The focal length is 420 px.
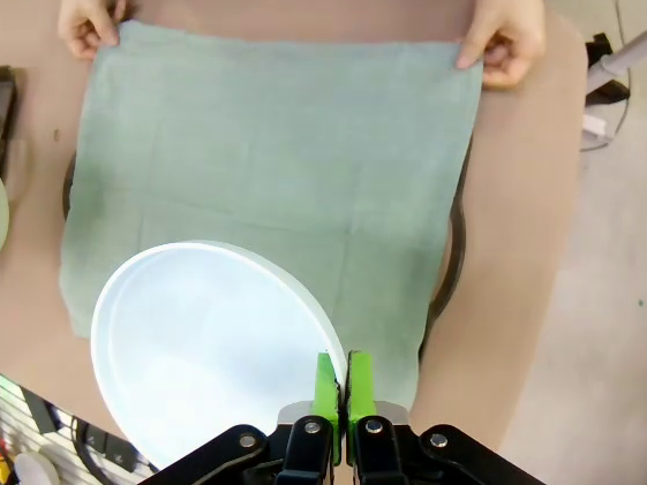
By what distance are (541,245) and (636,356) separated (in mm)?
1278

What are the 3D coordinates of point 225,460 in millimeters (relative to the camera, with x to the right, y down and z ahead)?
(-24, 52, 89)

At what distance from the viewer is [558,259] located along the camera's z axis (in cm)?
36.5

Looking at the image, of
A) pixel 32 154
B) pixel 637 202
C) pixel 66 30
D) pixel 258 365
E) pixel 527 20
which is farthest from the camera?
pixel 637 202

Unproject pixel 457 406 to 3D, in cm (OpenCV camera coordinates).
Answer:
(13.5, 16.5, 38.7)

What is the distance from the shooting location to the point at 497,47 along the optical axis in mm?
335

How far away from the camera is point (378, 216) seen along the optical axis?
0.38m

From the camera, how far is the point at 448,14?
0.37 metres

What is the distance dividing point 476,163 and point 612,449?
153.6 centimetres

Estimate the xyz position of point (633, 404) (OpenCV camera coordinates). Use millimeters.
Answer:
(1160, 597, 1175)

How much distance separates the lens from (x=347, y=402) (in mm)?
125

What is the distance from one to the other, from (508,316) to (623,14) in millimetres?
1467

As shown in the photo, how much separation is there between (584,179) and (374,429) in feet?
4.55

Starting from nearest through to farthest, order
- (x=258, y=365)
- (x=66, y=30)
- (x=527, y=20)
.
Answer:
(x=258, y=365) < (x=527, y=20) < (x=66, y=30)

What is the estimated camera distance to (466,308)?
1.250ft

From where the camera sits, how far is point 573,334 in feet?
3.96

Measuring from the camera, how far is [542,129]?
1.186 ft

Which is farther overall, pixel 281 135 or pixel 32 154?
pixel 32 154

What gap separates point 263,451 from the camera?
9.5 centimetres

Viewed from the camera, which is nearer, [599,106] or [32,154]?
[32,154]

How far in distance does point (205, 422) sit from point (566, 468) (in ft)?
5.34

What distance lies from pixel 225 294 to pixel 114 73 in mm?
375

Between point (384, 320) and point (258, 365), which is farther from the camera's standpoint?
point (384, 320)
